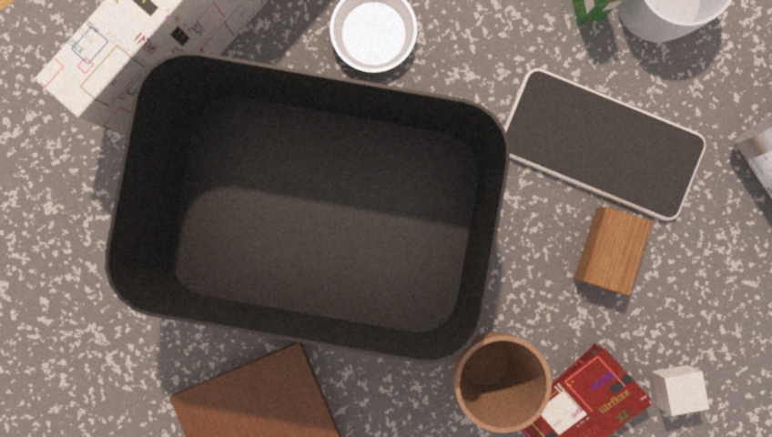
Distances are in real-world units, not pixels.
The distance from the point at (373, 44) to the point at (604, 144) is 20 cm.
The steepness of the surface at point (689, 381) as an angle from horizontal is 0°.
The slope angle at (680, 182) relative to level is 0°.
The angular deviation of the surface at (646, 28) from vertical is 3°.
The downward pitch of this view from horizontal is 89°.
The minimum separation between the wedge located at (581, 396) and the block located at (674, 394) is 1 cm.
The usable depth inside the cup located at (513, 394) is 9 cm.
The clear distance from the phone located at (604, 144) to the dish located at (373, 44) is 9 cm.
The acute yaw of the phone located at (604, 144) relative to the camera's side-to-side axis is 22°.
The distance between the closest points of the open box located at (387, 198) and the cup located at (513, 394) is 1 cm.
